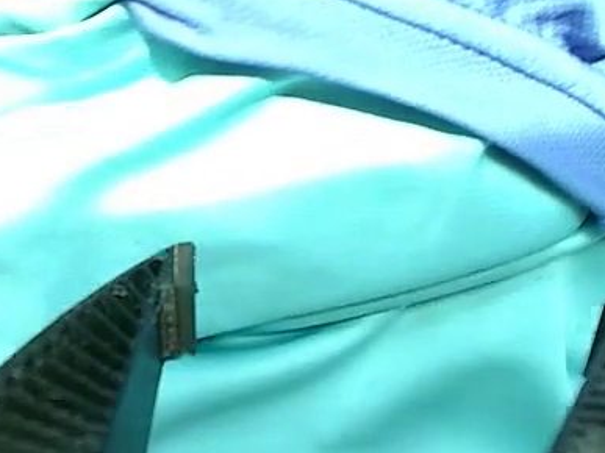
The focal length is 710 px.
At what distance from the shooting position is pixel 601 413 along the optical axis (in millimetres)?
94

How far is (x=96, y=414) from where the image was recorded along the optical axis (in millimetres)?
94

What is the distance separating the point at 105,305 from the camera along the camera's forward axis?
11.4 centimetres

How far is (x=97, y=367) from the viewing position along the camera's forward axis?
3.99 inches

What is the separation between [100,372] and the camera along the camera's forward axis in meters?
0.101

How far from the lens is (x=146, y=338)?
0.375ft

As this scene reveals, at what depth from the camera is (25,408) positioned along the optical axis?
0.092 m
